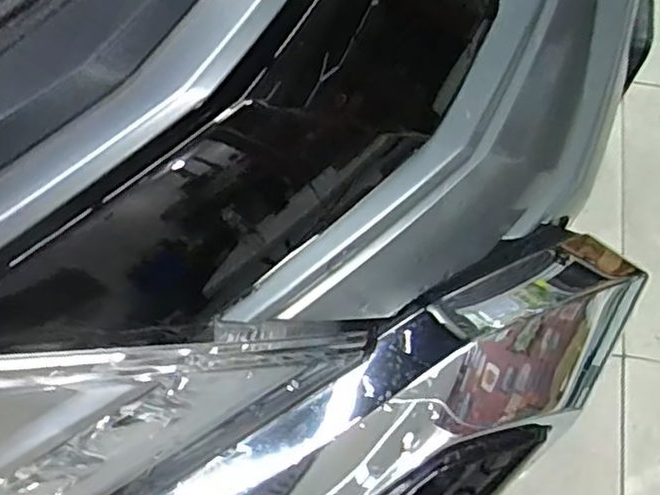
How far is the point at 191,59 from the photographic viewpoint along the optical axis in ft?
0.562

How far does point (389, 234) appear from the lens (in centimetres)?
23.0

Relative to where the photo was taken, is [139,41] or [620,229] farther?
[620,229]

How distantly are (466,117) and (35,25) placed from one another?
0.146 metres

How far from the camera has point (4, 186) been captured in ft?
0.505

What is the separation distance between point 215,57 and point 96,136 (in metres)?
0.037

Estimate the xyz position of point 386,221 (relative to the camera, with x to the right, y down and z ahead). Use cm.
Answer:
(1.9, -0.9, 22.7)

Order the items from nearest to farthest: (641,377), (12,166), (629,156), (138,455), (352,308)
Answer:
(12,166), (138,455), (352,308), (641,377), (629,156)

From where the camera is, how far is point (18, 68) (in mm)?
157

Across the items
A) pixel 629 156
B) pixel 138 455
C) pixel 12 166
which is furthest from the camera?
pixel 629 156

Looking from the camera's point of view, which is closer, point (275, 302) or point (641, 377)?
point (275, 302)

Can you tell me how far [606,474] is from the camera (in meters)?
1.121

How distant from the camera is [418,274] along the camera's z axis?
252 millimetres

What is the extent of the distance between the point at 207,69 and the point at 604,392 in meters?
1.128

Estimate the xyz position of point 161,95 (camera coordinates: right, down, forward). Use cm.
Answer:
(-4.2, -3.8, 16.7)

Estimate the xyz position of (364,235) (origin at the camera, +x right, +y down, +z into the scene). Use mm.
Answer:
(12, -4, 223)

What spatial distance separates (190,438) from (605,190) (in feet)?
4.056

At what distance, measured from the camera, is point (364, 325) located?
24.7cm

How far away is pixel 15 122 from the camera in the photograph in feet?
0.511

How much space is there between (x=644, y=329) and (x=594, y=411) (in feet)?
0.690

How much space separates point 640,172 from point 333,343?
4.324ft

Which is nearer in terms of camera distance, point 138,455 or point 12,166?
point 12,166

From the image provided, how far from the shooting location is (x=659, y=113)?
1.385 meters
